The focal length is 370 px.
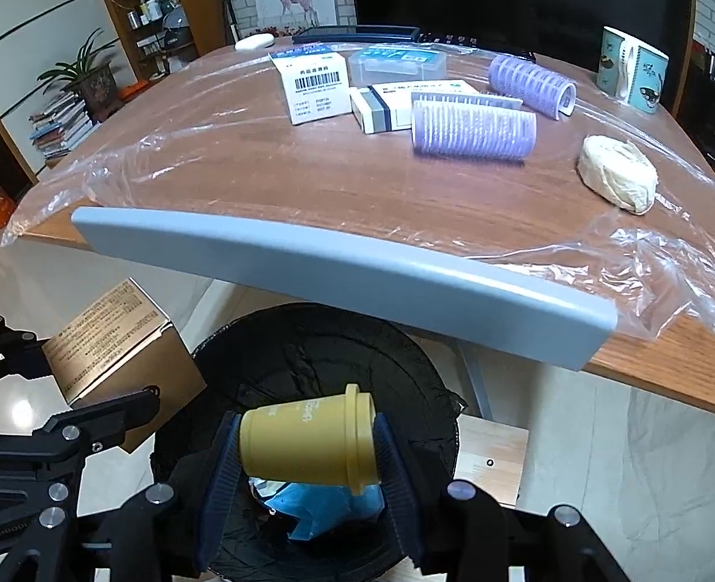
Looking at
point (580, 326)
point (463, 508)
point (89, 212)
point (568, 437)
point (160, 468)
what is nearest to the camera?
point (463, 508)

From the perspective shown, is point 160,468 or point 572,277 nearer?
point 572,277

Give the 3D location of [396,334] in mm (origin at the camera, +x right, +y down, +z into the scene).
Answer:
(31, 34, 293)

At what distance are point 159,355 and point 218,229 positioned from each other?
2.40 inches

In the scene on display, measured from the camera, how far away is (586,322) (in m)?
0.117

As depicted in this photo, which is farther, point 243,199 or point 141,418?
point 243,199

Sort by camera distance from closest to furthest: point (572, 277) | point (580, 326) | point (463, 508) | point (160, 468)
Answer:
point (463, 508) → point (580, 326) → point (572, 277) → point (160, 468)

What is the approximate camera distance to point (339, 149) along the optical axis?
0.732 ft

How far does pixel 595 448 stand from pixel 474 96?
101.3 cm

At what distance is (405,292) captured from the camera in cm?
14.2

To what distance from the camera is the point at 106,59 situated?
135.2 centimetres

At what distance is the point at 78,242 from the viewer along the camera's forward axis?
0.214 meters

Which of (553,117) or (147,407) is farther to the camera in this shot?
(553,117)

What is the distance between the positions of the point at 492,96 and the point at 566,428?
96.1 cm

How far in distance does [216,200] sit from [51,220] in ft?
0.588

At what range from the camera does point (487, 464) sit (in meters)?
0.437

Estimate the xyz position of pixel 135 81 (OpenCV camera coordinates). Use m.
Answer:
(-1.221, -1.276, 1.615)

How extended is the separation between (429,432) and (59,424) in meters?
0.240

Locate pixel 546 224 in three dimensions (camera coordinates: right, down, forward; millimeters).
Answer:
(98, -36, 171)

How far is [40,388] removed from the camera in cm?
97.2

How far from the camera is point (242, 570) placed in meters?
0.199

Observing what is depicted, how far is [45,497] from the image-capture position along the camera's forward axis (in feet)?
0.223

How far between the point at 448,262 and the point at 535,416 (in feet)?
3.107
